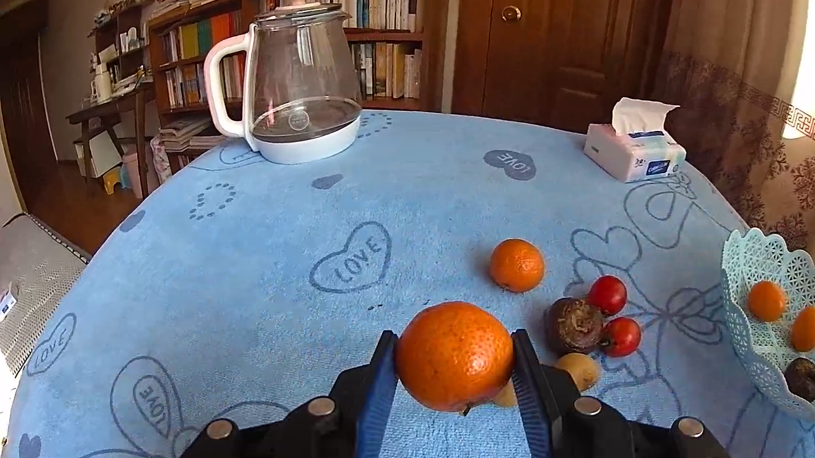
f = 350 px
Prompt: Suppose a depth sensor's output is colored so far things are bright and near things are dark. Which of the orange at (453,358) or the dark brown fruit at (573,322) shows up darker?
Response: The orange.

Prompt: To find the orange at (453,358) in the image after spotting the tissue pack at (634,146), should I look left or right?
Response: Left.

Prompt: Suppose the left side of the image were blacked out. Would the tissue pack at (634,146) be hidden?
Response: No.

